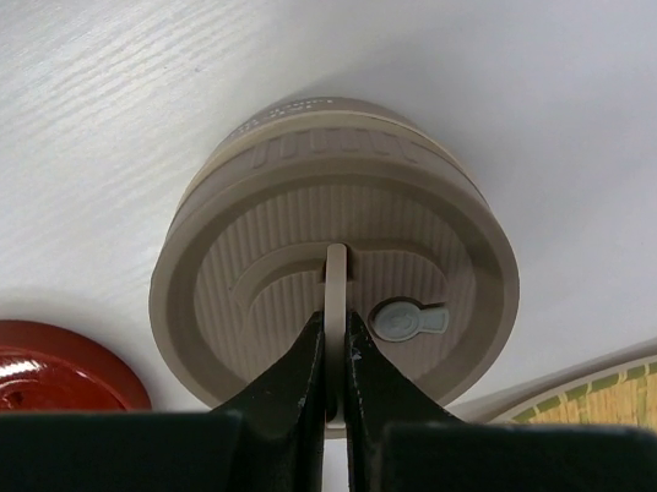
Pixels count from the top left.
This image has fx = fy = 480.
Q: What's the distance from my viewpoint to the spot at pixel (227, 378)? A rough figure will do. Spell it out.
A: Sixteen centimetres.
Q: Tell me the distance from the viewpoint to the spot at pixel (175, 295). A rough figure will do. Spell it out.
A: Fifteen centimetres.
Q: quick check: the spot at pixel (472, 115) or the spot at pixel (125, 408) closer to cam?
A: The spot at pixel (472, 115).
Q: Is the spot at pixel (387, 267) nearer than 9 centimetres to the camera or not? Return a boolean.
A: False
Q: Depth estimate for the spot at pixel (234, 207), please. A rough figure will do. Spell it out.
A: Thirteen centimetres.
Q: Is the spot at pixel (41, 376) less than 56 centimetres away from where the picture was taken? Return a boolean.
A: True
